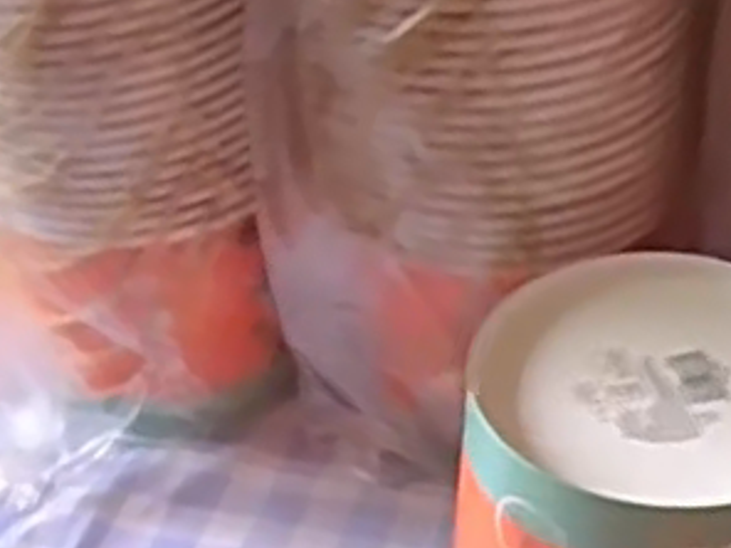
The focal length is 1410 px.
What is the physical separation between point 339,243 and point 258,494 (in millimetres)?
154

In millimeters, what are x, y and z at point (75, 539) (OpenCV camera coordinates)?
(-137, 125, 663)

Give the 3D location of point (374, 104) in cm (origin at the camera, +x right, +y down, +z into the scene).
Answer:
(0.3, -6.6, 54.6)

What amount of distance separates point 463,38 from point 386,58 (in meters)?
0.029

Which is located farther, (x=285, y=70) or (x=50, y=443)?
(x=50, y=443)

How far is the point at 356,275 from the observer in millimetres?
590

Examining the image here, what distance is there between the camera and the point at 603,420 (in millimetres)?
480

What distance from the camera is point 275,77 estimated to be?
1.873 ft

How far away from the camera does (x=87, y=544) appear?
66.1 cm

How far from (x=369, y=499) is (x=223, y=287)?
0.123m

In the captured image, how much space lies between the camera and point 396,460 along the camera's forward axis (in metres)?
0.674

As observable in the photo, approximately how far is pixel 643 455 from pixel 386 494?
0.228m

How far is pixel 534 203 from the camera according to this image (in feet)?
1.842

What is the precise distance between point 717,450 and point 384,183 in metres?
0.171

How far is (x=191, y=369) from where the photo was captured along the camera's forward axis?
679 millimetres

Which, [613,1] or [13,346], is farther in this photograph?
[13,346]

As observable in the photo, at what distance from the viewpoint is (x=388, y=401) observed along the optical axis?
0.629 metres

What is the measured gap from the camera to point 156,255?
0.634m

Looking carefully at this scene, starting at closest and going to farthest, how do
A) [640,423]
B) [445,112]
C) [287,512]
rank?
[640,423]
[445,112]
[287,512]

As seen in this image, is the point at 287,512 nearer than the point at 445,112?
No

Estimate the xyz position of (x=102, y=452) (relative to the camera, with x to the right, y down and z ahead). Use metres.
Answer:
(-0.131, 0.089, 0.700)

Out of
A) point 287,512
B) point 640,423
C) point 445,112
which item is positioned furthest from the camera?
point 287,512

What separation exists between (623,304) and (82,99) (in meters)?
0.236
